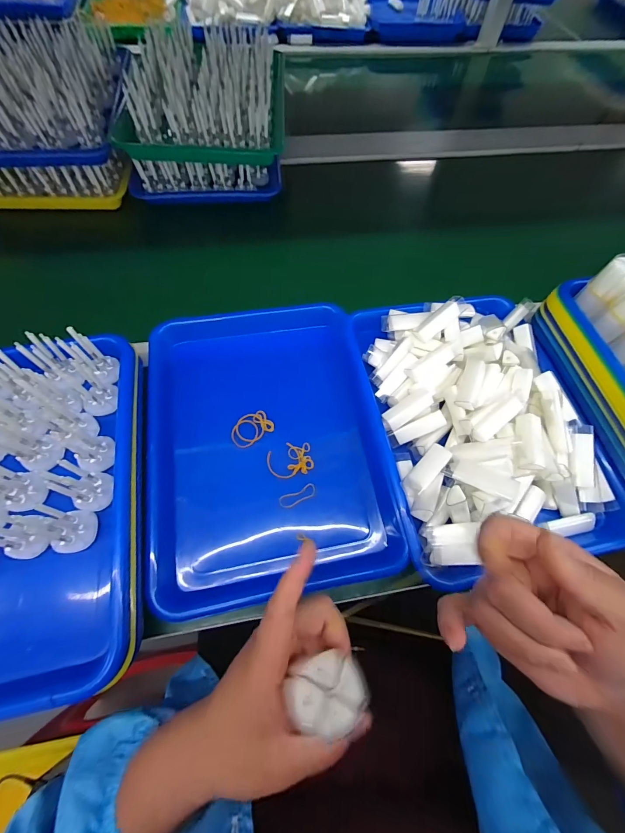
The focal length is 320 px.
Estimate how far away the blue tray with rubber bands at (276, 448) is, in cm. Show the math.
Edge pixels: (251, 311), (251, 617)
True size ≈ 35.3 cm
Apparent size = 617 - 311 = 306 px
Depth = focal length · true size / apparent size = 320 · 35.3 / 306 = 36.9 cm
